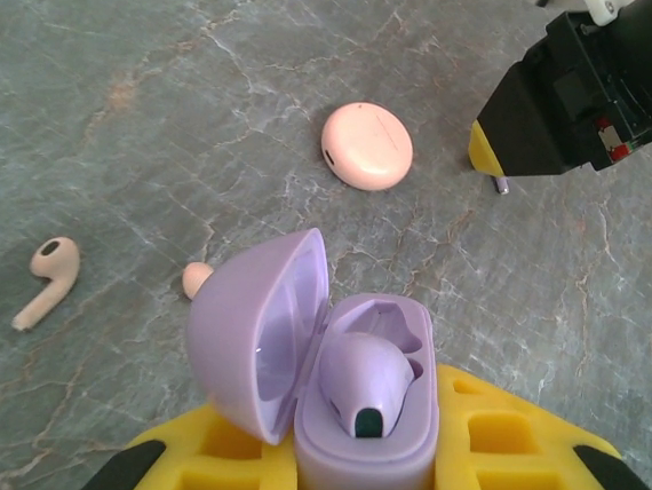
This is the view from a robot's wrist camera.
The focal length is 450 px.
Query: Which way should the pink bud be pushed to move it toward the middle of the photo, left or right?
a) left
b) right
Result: b
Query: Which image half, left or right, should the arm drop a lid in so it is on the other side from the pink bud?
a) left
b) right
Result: b
